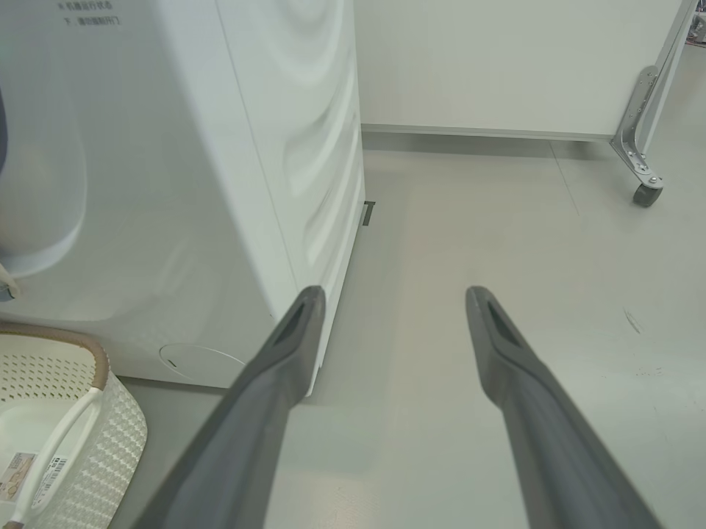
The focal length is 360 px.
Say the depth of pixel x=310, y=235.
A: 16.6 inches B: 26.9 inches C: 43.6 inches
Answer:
A
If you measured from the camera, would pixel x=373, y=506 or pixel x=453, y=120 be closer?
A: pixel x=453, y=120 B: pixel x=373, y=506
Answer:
B
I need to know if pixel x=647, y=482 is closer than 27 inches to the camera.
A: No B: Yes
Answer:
B
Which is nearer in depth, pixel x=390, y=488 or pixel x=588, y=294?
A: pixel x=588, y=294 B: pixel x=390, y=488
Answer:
B
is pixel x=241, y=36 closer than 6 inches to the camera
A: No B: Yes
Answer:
A
